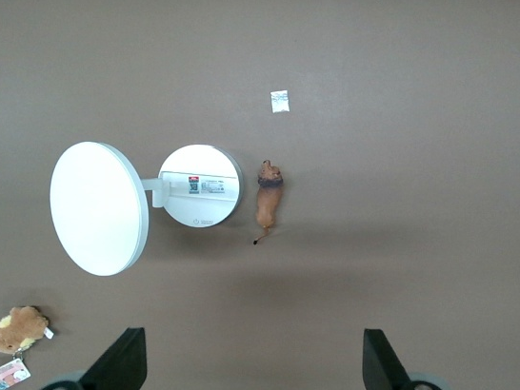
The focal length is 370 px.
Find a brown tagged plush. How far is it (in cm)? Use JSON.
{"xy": [16, 329], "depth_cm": 55.5}
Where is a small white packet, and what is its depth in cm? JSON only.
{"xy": [280, 102], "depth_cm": 52.9}
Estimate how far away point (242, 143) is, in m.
0.539
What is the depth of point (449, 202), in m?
0.532
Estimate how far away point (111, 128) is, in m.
0.548
